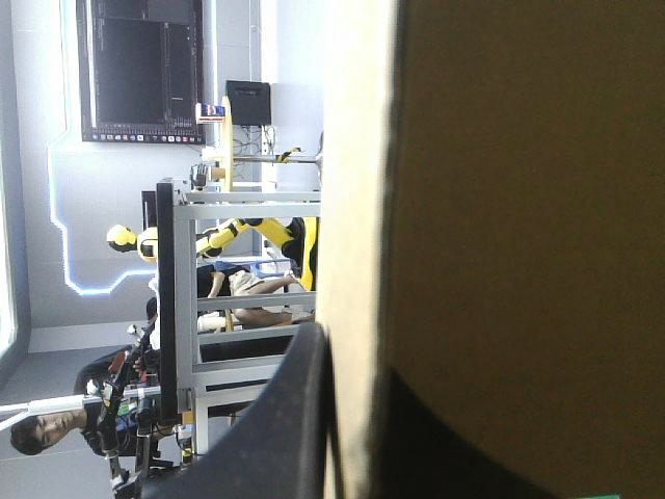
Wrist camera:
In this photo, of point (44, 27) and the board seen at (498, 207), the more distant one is point (44, 27).
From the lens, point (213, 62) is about 5540 mm away.
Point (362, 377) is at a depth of 88 mm.
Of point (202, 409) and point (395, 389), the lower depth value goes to point (395, 389).
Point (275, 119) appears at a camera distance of 5520 mm.
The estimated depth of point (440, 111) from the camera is 78 mm.
